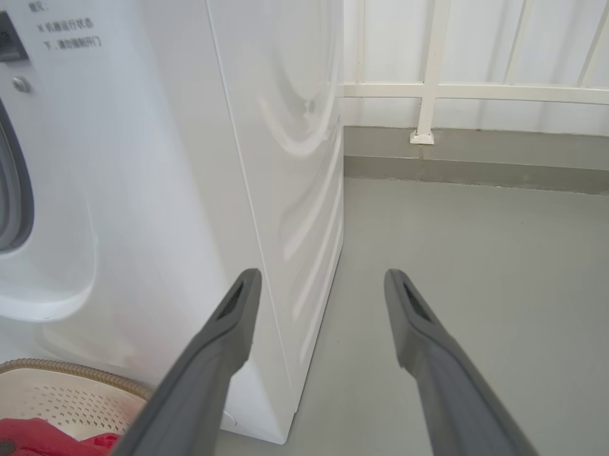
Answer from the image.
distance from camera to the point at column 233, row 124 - 191 mm
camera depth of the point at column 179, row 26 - 141 mm
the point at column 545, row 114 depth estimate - 1039 mm
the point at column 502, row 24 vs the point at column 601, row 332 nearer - the point at column 601, row 332
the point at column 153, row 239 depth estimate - 192 mm
